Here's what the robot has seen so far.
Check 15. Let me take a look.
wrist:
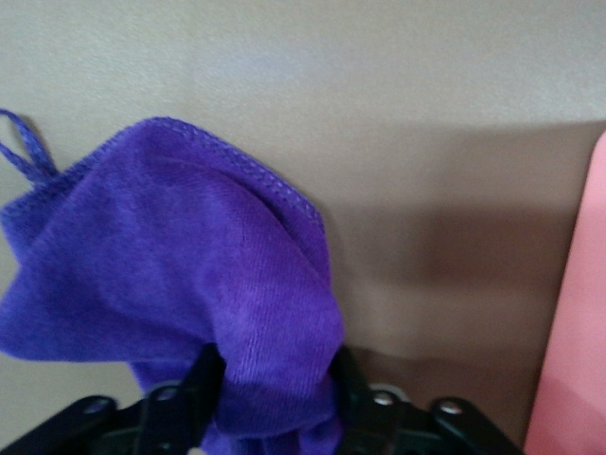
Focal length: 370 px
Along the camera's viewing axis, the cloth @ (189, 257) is 12.1 cm out.
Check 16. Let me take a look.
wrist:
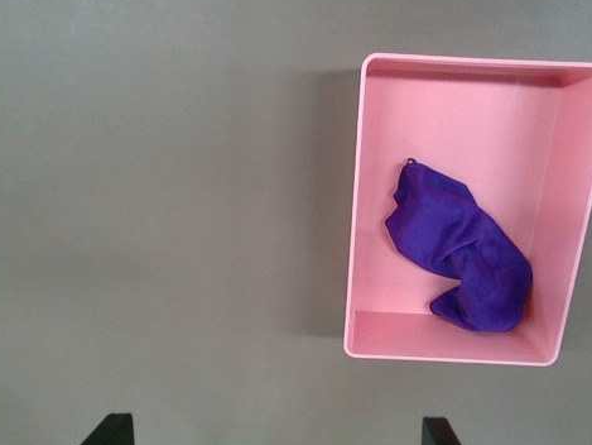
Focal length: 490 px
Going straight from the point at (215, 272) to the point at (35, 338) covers 28.0 cm.
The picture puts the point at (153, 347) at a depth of 67.5 cm.
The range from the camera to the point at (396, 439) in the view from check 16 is 69.1 cm.
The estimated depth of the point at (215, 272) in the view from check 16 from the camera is 63.6 cm.
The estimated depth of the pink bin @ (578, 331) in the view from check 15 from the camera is 12.9 cm.
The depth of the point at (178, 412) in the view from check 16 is 70.3 cm.
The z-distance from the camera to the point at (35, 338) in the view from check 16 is 68.3 cm.
